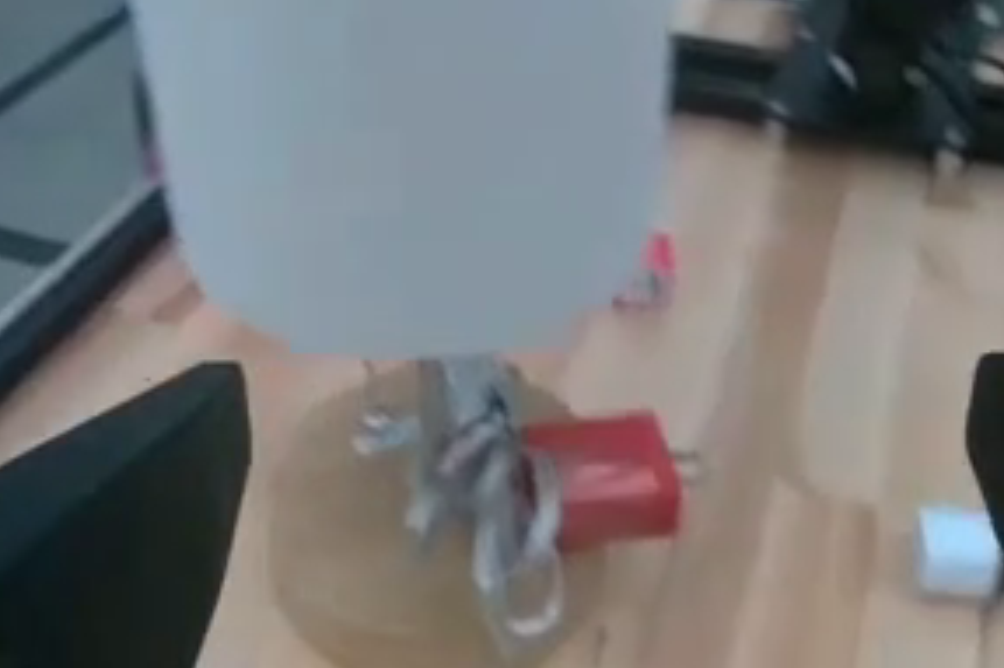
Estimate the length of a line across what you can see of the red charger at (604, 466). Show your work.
Actual span ~ 4.8 cm
Edge pixels: (596, 418), (616, 538)
Span in pixels = sqrt((616 - 596)**2 + (538 - 418)**2) = 122 px
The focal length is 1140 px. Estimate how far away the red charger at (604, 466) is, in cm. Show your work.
Depth = focal length * actual span / span in pixels = 1140 * 4.8 / 122 = 44.9 cm
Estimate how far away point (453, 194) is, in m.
0.299
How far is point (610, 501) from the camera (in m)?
0.428
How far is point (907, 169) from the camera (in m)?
0.718
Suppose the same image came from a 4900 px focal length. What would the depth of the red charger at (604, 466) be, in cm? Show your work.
Depth = focal length * actual span / span in pixels = 4900 * 4.8 / 122 = 192.8 cm
